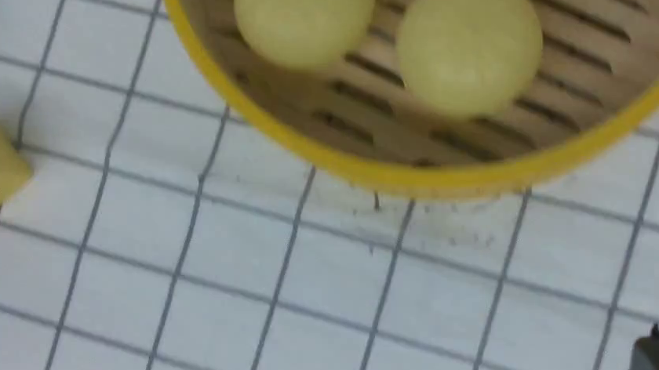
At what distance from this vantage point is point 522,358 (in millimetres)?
301

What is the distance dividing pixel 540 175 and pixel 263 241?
14.5 cm

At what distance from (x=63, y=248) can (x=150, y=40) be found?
11.5cm

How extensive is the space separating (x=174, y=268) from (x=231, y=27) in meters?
0.123

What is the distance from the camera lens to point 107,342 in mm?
368

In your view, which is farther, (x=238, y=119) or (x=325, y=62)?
(x=238, y=119)

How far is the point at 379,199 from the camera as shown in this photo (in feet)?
1.068

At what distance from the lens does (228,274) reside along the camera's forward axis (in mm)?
348

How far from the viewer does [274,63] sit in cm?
30.0

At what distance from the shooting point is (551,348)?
29.7 cm

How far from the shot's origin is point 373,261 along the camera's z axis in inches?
12.77

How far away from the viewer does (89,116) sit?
37.6 centimetres

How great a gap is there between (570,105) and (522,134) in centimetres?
2.1

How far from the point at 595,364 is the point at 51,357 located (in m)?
0.270

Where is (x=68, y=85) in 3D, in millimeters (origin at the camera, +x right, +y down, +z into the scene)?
(-132, -51, 382)

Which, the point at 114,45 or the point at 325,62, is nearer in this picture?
the point at 325,62

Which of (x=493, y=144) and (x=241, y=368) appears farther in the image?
(x=241, y=368)

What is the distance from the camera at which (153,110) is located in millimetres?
365

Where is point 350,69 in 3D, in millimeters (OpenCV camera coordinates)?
(9, -48, 300)

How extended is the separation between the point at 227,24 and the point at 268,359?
0.505 ft

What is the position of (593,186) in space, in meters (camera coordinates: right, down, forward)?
(0.113, 0.001, 0.297)
